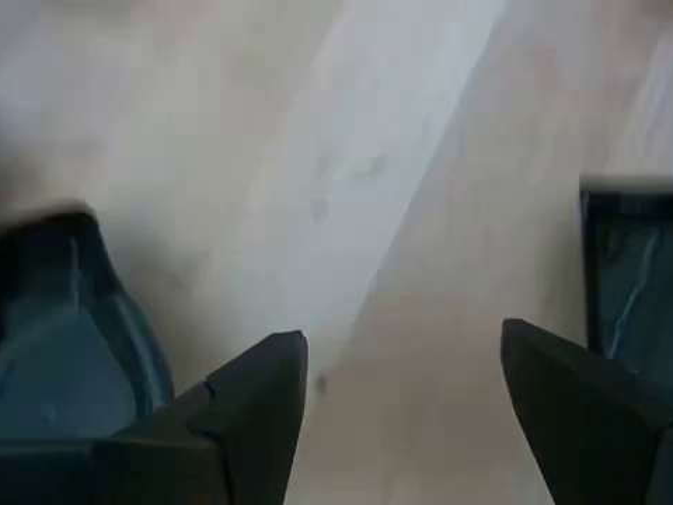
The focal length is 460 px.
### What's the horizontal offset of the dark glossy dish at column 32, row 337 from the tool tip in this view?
Around 8.4 cm left.

